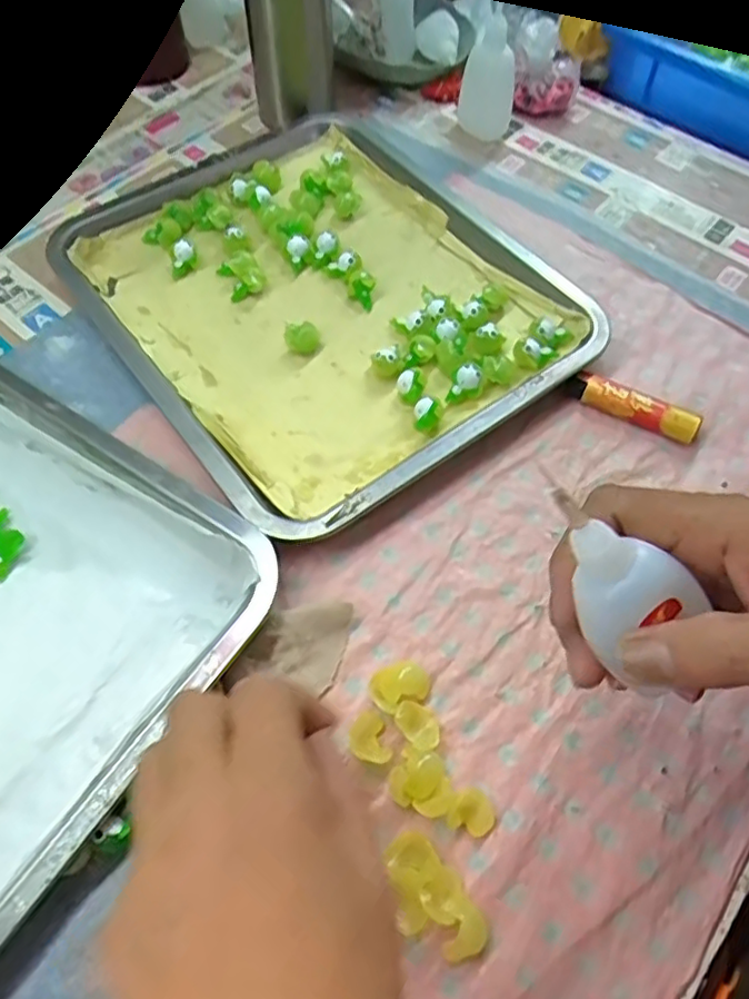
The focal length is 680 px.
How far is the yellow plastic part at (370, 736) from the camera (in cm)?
31.4
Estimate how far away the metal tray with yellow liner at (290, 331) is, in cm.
45.3
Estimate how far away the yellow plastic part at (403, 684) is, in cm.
32.9
